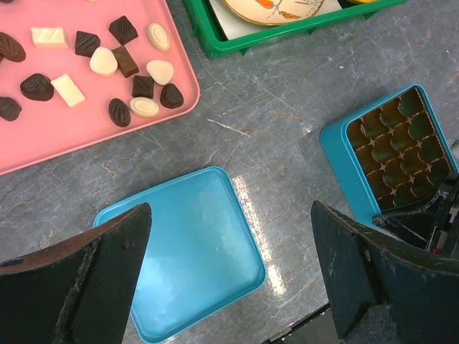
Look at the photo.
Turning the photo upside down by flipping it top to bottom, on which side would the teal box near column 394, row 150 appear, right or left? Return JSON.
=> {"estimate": "right"}
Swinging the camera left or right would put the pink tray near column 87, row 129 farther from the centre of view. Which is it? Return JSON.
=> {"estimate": "right"}
